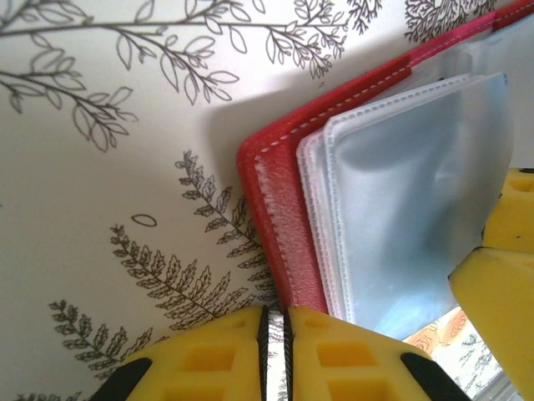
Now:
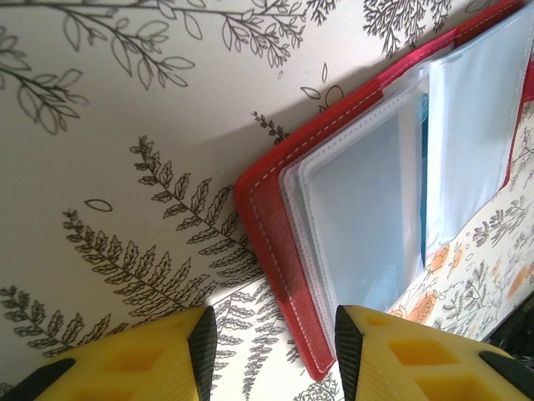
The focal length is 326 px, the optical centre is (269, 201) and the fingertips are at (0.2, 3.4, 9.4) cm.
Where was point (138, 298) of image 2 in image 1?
[179, 312]
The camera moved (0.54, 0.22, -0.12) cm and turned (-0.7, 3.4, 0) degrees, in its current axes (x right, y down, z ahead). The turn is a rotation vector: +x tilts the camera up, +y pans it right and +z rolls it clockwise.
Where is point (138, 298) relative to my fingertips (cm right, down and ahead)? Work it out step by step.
Match in image 1: (179, 312)
Lens distortion: small
Corrected for the turn = (179, 312) rotated by (0.7, -3.4, 0) degrees = (158, 310)
Disparity in x = 158 - 138 = 20 px
Pixels from centre = 158 - 269 = -111 px
Depth = (focal length · move right - pixels from centre · move ahead) / disparity = (326 · 0.54 - (-111) · (-0.12)) / 20 = (176.04 - 13.32) / 20 = 162.72 / 20 = 8.1 cm
Right of the camera = (x - centre x) · depth / focal length = (138 - 269) · 8.1 / 326 = -3.3 cm
Down from the camera = (y - centre y) · depth / focal length = (298 - 201) · 8.1 / 326 = 2.4 cm
Offset = (right, down, depth) - fingertips = (-3.3, 2.4, 8.1) - (0.2, 3.4, 9.4) = (-3.5, -1.0, -1.3) cm
Between the fingers? maybe
